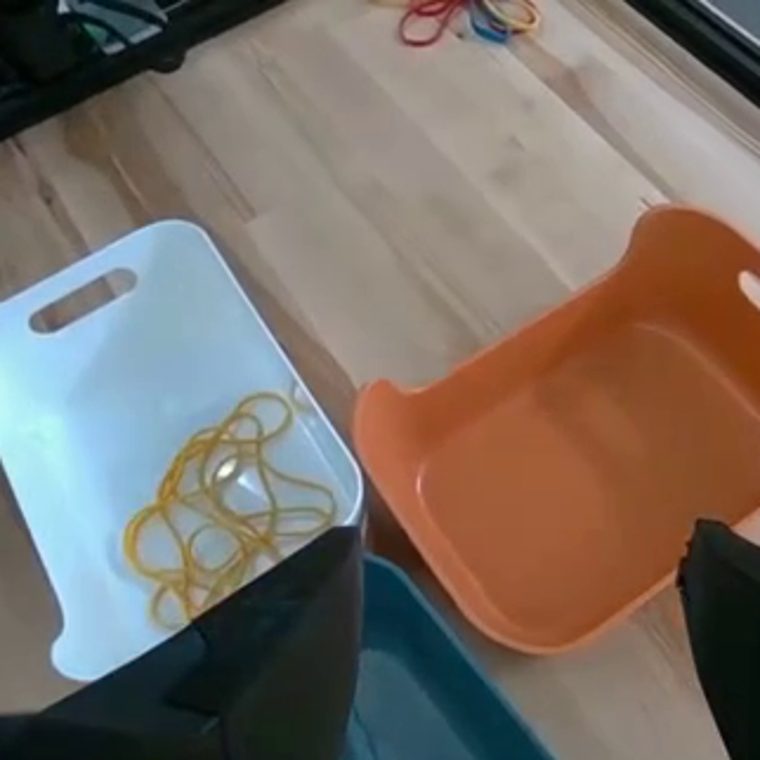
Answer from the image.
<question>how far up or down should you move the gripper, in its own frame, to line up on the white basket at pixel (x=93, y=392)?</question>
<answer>down: 76 mm</answer>
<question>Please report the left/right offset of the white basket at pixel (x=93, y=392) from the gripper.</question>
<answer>left: 217 mm</answer>
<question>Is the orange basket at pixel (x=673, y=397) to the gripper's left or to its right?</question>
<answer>right</answer>
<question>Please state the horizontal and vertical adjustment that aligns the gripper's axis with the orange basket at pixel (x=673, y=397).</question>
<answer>right: 101 mm; down: 74 mm</answer>
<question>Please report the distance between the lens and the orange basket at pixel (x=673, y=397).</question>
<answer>408 mm</answer>
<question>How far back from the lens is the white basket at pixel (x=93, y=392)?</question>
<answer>424 mm</answer>
